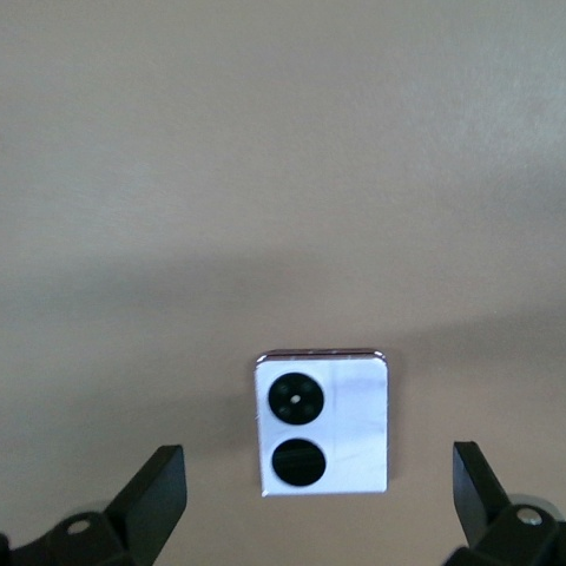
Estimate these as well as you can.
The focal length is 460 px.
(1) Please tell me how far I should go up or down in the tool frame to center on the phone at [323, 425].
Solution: down 27 mm
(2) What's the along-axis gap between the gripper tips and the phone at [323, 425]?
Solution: 83 mm
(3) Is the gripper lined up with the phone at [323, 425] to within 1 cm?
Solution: nope
